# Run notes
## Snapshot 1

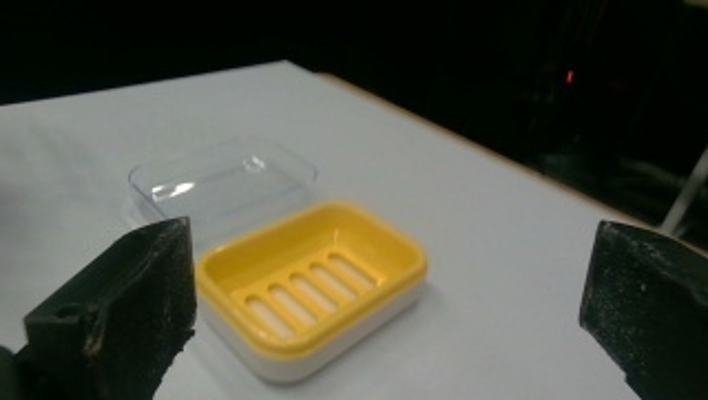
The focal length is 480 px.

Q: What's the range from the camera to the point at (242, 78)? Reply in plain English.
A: It's roughly 62.9cm from the lens.
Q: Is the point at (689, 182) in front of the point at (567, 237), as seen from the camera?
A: no
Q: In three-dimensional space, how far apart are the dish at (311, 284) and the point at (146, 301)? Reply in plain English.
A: Roughly 24.1cm.
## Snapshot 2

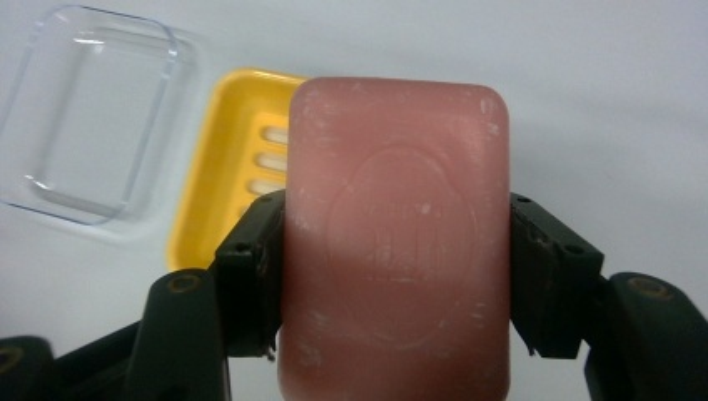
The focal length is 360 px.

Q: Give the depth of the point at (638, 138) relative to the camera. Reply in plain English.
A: 22.2cm or so.
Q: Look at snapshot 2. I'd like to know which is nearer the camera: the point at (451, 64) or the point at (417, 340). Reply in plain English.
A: the point at (417, 340)
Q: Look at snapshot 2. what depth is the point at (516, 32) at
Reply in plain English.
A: Its depth is about 23.5cm.
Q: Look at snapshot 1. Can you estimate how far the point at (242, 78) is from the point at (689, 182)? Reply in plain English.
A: Somewhere around 152.0cm.
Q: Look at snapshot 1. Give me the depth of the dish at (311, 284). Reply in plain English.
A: It's 30.9cm away.
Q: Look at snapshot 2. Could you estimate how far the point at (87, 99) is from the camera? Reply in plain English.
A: Maybe 25.1cm.
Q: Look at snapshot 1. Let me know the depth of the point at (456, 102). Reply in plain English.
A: Somewhere near 141.6cm.
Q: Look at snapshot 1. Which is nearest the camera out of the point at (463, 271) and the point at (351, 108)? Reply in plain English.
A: The point at (463, 271) is the nearer one.
